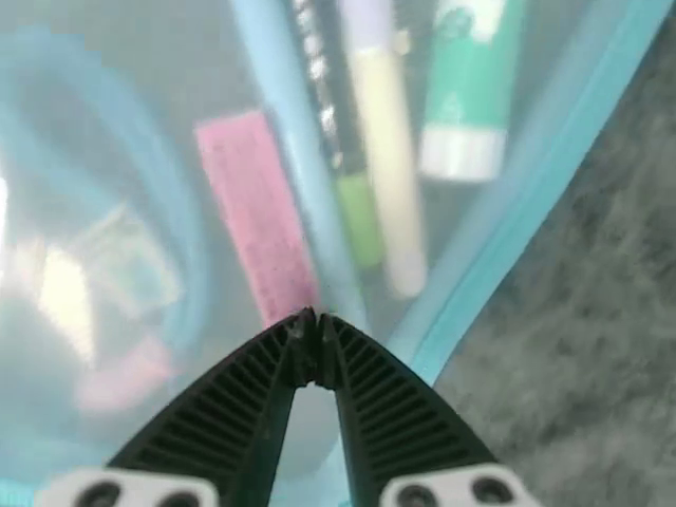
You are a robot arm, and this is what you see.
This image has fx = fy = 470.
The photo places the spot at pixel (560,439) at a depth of 5.9 inches.
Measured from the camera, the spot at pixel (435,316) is 5.5 inches away.
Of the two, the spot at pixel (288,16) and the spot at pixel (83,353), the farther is the spot at pixel (83,353).
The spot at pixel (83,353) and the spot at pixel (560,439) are 5.6 inches apart.
